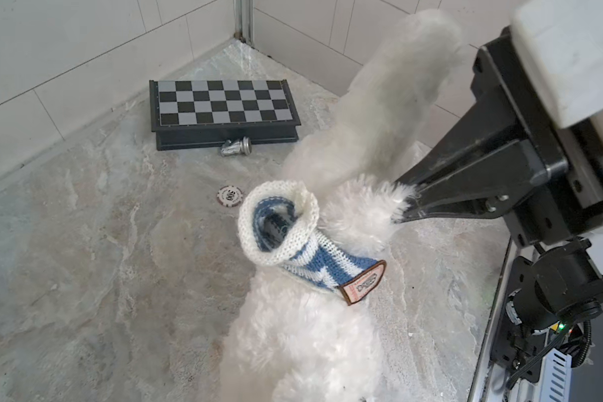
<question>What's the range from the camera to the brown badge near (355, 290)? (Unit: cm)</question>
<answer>Roughly 21.3 centimeters.</answer>
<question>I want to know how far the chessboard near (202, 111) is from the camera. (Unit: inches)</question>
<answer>I'd estimate 22.8 inches.</answer>
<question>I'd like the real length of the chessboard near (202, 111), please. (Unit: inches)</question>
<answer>9.6 inches end to end.</answer>
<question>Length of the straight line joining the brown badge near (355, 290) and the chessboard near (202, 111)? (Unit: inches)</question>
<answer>Looks like 19.8 inches.</answer>
